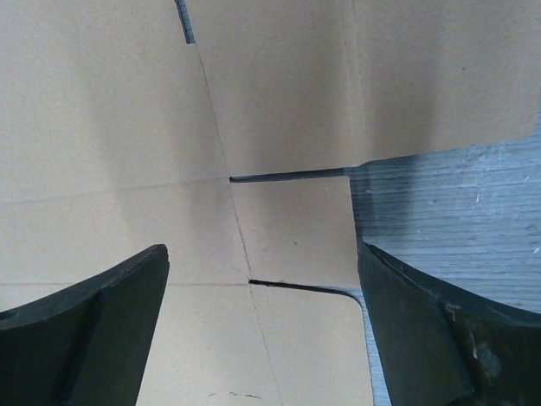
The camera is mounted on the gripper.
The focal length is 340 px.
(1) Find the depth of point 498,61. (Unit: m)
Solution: Roughly 0.120 m.
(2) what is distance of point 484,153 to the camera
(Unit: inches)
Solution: Roughly 5.2 in.
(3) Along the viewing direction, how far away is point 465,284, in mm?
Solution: Roughly 157 mm.
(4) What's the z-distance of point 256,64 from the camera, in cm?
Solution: Roughly 14.2 cm.
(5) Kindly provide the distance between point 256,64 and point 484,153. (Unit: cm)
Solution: Roughly 9.7 cm.
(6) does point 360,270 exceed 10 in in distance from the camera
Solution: No.
